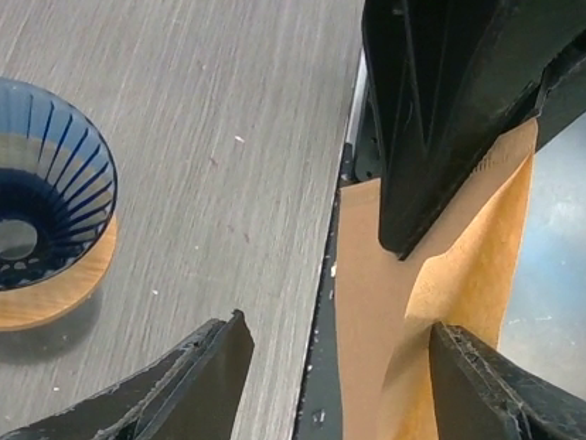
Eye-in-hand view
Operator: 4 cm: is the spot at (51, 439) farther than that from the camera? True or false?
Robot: True.
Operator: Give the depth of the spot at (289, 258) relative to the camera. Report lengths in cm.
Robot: 48.0 cm.
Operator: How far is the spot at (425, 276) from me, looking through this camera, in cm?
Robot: 15.2 cm.
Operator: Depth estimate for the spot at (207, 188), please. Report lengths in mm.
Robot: 480 mm.
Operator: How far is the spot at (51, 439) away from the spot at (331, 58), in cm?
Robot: 54.9 cm.
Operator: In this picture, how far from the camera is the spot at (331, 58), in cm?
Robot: 58.1 cm.
